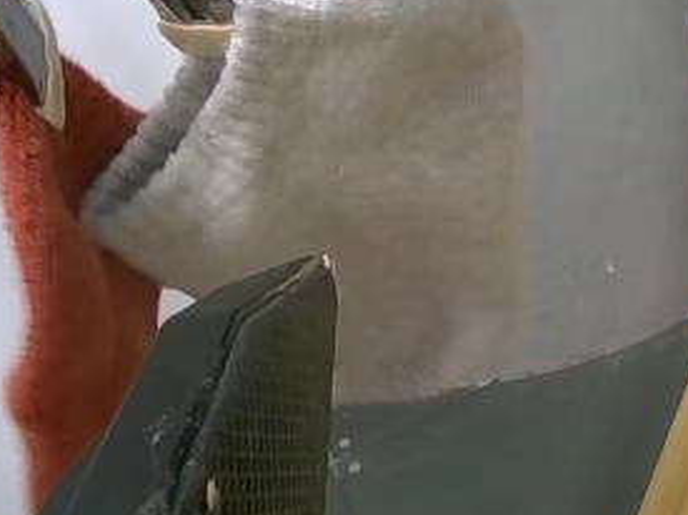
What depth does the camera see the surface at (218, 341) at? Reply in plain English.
About 8.2 cm from the camera.
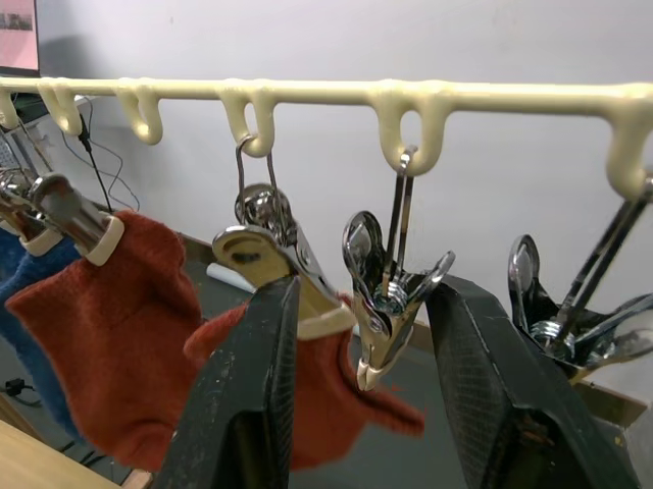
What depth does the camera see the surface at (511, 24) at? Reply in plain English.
About 64.2 cm from the camera.
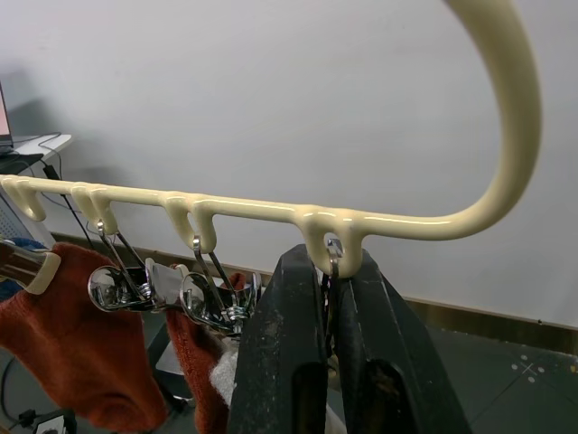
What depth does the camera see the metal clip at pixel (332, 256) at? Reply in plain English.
About 7.9 cm from the camera.
